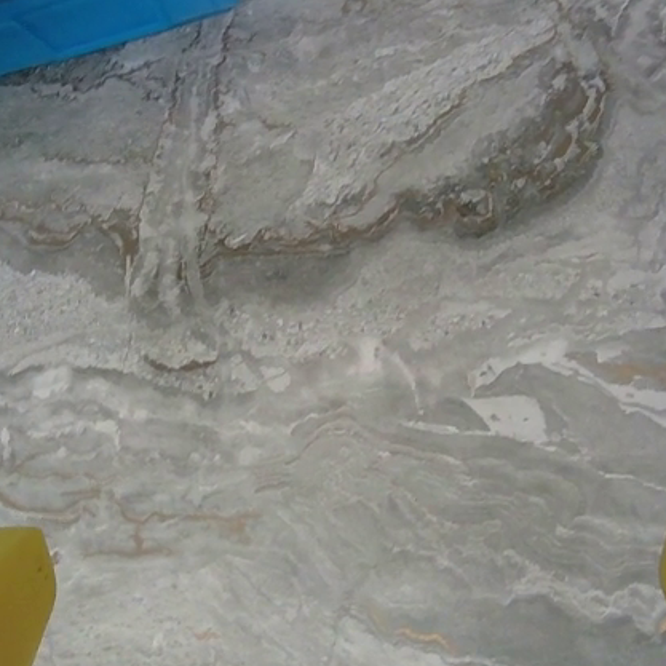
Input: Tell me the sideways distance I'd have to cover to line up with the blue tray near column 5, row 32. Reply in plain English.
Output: The sideways correction needed to align the end effector with the blue tray near column 5, row 32 is 18.1 cm left.
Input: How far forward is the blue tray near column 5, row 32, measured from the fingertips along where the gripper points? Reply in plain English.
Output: Looking down the gripper's axis, the fingertips are behind the blue tray near column 5, row 32 by 28.8 cm.
